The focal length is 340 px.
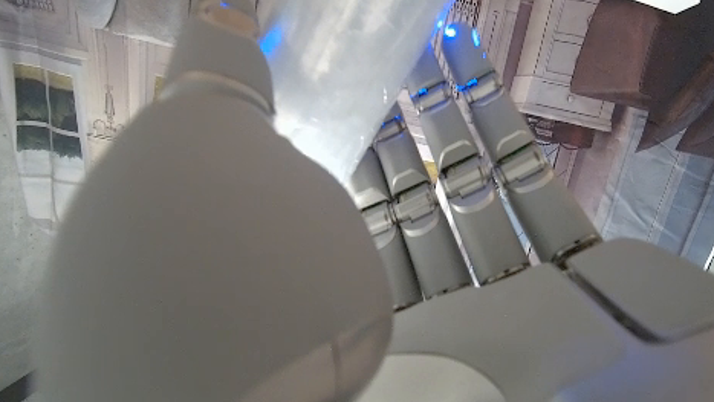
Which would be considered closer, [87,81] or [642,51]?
[642,51]

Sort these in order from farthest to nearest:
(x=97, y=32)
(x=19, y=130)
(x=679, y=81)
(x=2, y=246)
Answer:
1. (x=2, y=246)
2. (x=19, y=130)
3. (x=97, y=32)
4. (x=679, y=81)

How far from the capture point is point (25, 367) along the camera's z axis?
1367 mm

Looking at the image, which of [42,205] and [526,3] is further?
[42,205]

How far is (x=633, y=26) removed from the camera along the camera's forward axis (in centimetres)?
57.6

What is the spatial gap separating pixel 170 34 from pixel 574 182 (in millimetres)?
935

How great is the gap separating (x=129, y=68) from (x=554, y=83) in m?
0.946

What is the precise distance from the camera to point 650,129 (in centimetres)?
60.1

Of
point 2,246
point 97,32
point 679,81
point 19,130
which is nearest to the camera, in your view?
point 679,81

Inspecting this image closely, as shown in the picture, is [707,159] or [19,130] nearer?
[707,159]

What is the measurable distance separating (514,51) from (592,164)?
26.5 centimetres

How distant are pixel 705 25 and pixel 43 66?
141.0 cm

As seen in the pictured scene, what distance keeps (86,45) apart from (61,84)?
0.373 ft

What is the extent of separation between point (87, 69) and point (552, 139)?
1053 mm

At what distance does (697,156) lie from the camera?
1.919 ft

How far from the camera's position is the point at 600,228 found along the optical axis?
65.8 cm

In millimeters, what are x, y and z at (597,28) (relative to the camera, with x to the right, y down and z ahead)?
(458, -303, 591)

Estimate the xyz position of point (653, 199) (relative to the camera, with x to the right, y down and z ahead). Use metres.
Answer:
(0.610, -0.003, 0.624)

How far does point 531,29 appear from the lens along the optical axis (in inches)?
24.45

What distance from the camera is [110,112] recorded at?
2.984 feet

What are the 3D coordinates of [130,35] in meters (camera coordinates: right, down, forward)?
(-0.504, -0.345, 0.848)

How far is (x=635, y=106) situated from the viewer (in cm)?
60.0

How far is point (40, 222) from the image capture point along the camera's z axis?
1.014 metres
